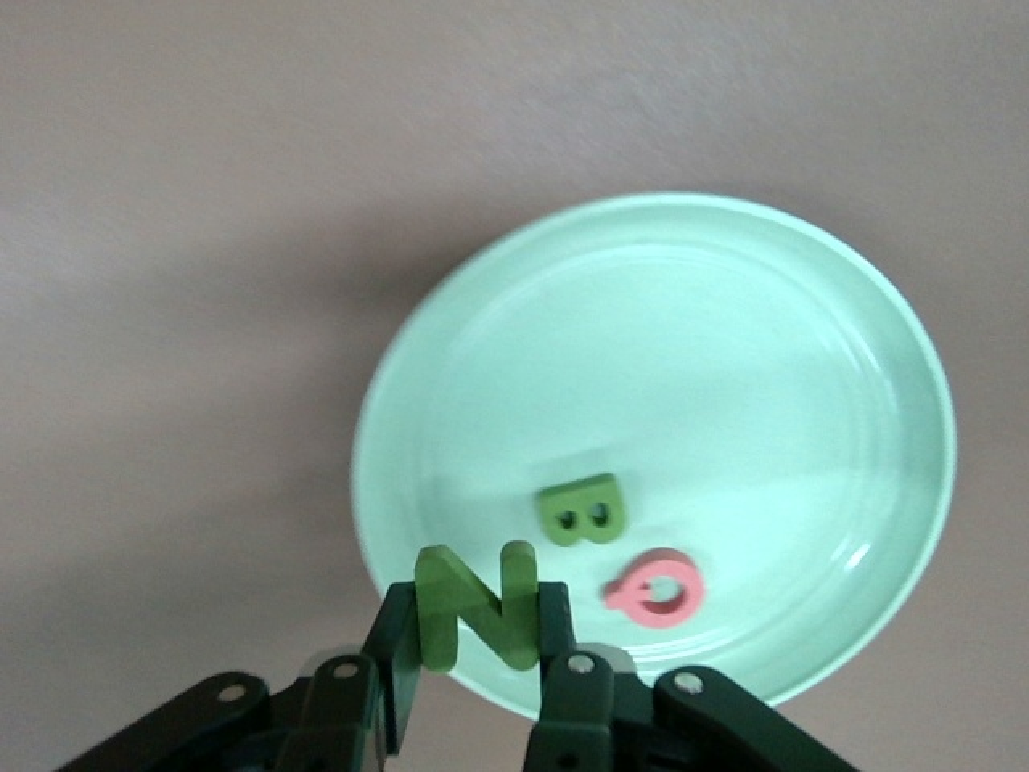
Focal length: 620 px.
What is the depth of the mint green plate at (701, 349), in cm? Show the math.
Real size ≈ 19.0 cm
Opposite edges: (396, 339), (943, 524)
Size in pixels = sqrt((943 - 396)^2 + (524 - 339)^2) = 577 px
Depth = focal length * real size / size in pixels = 620 * 19.0 / 577 = 20.4 cm
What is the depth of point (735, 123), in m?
0.196
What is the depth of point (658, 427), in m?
0.222
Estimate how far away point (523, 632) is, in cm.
15.2
